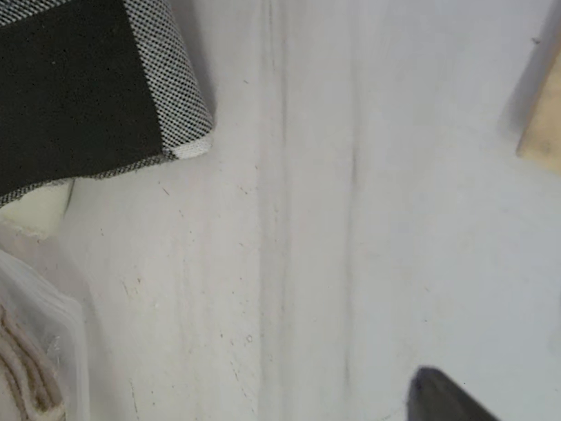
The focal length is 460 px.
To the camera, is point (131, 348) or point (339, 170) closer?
point (339, 170)

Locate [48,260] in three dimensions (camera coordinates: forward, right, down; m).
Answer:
(0.326, -0.172, 0.036)

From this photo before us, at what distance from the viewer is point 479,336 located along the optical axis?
20.6cm

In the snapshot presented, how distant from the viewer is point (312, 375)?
0.246 m

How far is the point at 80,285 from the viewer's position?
31.5 centimetres

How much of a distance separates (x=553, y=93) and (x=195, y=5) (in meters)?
0.149

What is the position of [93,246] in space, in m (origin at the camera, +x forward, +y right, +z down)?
(0.298, -0.125, 0.023)

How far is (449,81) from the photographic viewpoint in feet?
0.594

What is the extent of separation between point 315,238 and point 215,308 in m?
0.075

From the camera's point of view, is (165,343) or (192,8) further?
(165,343)

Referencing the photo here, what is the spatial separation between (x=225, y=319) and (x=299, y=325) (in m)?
0.043

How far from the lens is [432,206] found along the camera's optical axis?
7.78 inches

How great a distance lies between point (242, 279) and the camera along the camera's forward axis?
0.820 feet

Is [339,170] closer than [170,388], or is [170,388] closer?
[339,170]

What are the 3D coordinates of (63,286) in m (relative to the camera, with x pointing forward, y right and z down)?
(0.324, -0.158, 0.052)

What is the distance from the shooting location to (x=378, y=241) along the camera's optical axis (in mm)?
212

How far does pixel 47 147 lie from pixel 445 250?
0.181 m

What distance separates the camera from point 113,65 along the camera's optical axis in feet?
0.616

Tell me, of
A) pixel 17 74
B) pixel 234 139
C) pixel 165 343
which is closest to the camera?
pixel 17 74

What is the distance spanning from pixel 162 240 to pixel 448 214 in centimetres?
15.1

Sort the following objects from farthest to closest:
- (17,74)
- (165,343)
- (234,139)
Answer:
(165,343) > (234,139) > (17,74)

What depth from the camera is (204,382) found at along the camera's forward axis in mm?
282

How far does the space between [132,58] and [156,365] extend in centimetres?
18.8
